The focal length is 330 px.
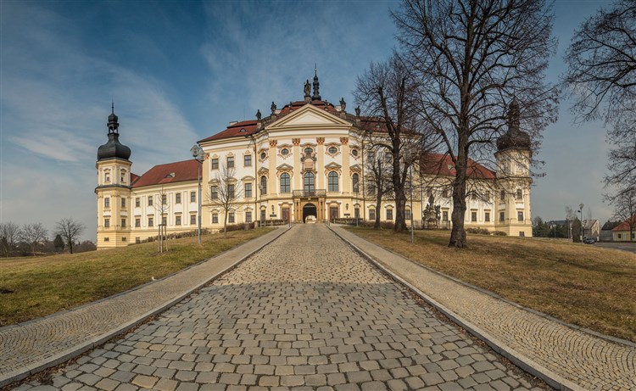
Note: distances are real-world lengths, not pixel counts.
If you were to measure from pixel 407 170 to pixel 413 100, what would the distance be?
898cm

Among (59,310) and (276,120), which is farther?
(276,120)

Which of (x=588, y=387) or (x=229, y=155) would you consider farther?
(x=229, y=155)

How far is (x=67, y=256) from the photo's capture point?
21484 millimetres

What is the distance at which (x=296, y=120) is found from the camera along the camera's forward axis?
4928 centimetres

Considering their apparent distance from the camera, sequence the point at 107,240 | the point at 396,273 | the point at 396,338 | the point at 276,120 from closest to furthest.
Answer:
the point at 396,338, the point at 396,273, the point at 276,120, the point at 107,240

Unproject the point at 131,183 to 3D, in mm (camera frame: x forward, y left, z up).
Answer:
(66812, 38061, 2417)

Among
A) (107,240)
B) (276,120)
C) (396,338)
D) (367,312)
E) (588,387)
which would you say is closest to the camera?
(588,387)

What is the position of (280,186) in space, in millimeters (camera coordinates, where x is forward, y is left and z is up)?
(49312, 5669, 1401)

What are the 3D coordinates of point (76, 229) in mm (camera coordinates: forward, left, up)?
(56406, 41460, -5829)

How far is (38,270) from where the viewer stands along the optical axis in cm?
1177

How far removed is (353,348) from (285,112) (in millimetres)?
53473

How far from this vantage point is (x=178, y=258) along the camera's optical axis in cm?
1320

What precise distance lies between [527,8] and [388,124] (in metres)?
11.7

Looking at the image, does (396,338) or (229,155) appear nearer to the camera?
(396,338)

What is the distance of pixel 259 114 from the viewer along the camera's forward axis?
180 ft

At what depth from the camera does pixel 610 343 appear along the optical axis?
454cm

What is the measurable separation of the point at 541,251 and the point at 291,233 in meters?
16.0

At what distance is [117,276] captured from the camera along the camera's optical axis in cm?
980

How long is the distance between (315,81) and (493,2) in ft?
171

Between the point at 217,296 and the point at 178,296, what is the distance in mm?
800

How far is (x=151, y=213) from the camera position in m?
63.3

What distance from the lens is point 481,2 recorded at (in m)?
14.7
